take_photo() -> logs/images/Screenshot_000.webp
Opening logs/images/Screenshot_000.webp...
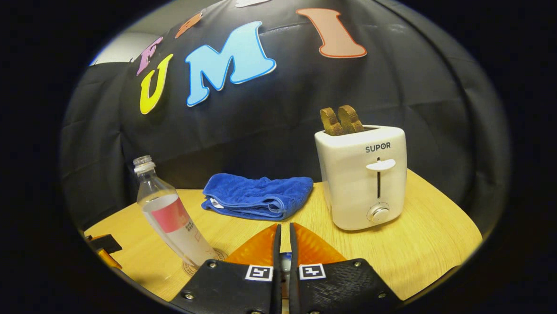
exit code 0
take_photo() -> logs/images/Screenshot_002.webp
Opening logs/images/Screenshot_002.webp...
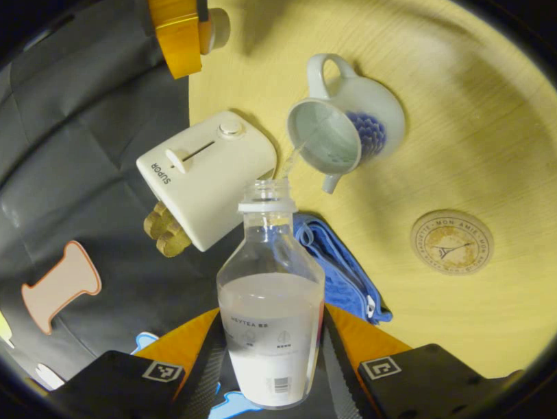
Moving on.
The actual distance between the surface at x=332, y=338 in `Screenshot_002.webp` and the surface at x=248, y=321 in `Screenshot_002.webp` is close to 43 mm.
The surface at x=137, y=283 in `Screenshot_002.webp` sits 356 mm from the camera.
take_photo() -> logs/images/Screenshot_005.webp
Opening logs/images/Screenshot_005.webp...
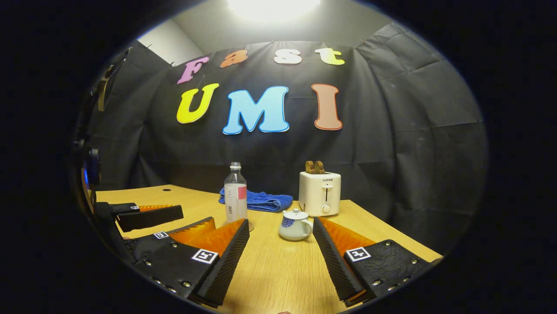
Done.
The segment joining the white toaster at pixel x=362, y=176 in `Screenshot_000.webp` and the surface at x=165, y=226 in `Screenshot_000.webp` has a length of 235 mm.
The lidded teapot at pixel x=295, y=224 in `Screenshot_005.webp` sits 286 mm from the camera.
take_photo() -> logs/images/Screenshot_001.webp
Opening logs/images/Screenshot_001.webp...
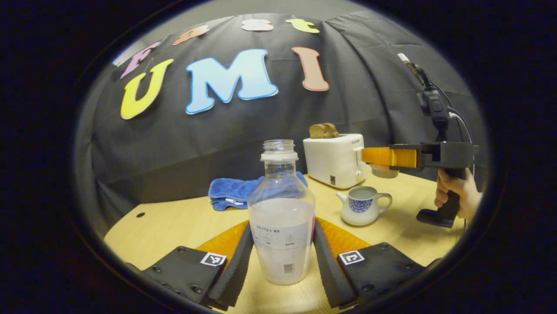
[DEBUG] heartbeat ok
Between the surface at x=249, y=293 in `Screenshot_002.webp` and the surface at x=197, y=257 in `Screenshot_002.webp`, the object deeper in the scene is the surface at x=197, y=257 in `Screenshot_002.webp`.
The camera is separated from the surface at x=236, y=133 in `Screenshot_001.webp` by 484 mm.
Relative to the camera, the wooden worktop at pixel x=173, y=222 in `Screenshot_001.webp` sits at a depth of 316 mm.
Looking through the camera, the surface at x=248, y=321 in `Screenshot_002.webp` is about 88 mm away.
